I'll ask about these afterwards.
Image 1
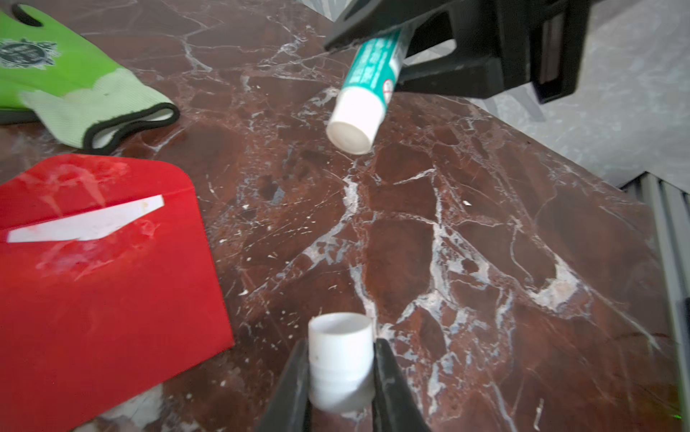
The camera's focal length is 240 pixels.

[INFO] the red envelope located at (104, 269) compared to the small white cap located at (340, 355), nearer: the small white cap
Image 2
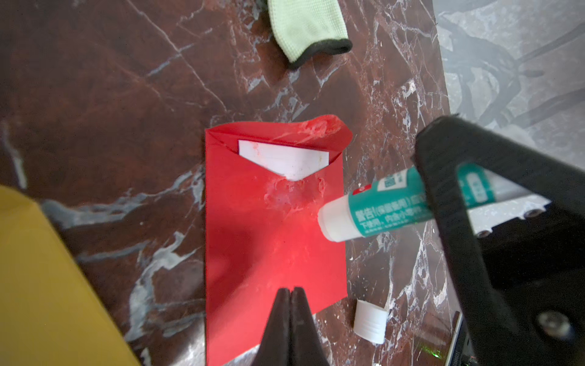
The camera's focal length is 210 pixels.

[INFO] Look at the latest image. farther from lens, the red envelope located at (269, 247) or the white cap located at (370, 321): the white cap
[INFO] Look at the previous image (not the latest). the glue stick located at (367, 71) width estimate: 0.9 inches
